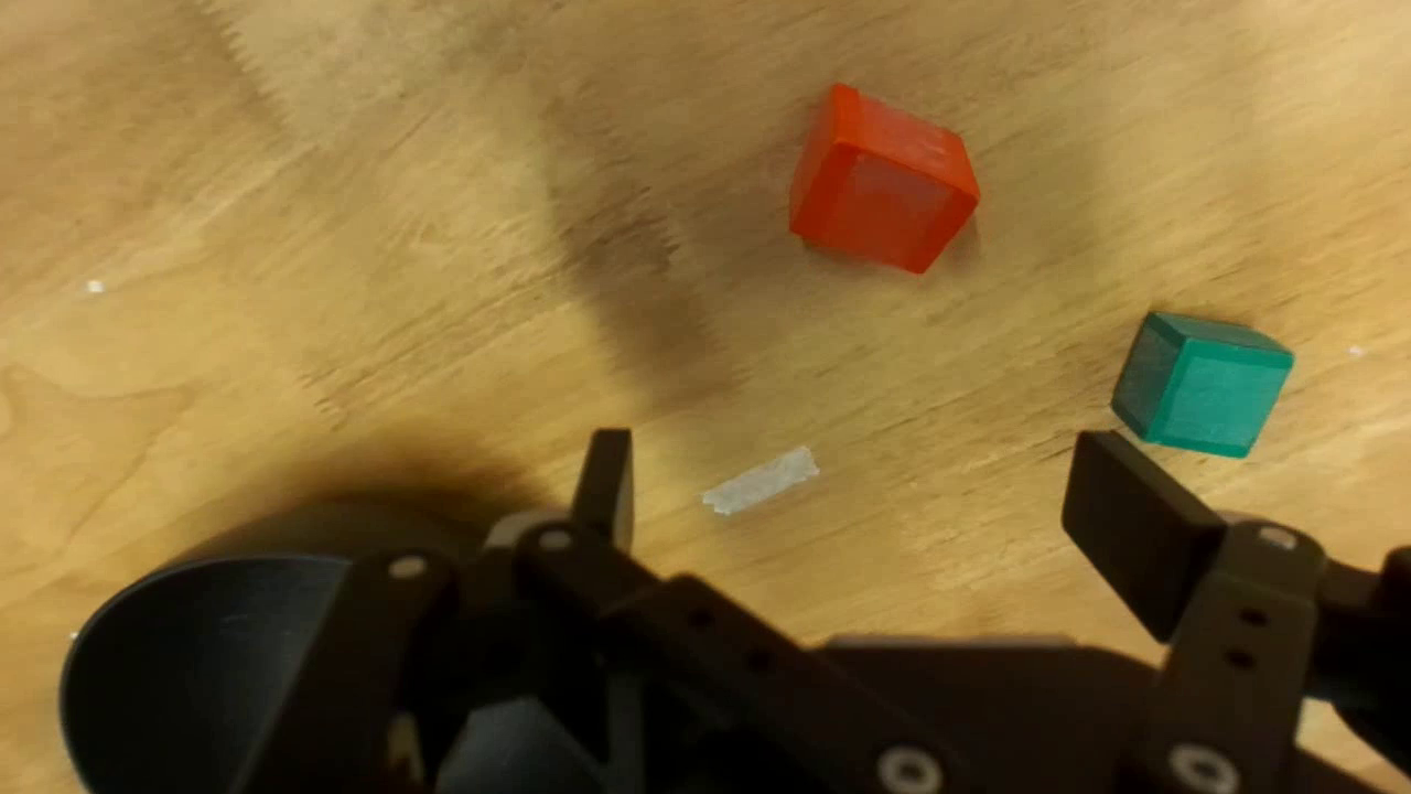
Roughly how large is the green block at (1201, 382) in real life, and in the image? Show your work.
Actual span ≈ 4.0 cm
Opposite edges: (1175, 448), (1225, 322)
Span in the image = √((1225 − 1175)² + (448 − 322)²) = 136 px
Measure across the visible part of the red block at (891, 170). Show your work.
Actual span ≈ 4.1 cm
Opposite edges: (853, 259), (915, 117)
Span in the image = √((915 − 853)² + (259 − 117)²) = 155 px
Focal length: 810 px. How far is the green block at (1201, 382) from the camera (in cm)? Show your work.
Distance from the camera = focal length × actual span / span in the image = 810 × 4.0 / 136 = 23.8 cm
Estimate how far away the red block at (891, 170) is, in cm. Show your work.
Distance from the camera = focal length × actual span / span in the image = 810 × 4.1 / 155 = 21.4 cm
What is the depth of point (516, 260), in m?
0.25
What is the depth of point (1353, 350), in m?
0.25
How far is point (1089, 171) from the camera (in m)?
0.23
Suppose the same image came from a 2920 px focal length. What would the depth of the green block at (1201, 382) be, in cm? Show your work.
Distance from the camera = focal length × actual span / span in the image = 2920 × 4.0 / 136 = 85.9 cm
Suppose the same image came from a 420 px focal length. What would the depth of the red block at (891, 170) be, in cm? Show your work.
Distance from the camera = focal length × actual span / span in the image = 420 × 4.1 / 155 = 11.1 cm
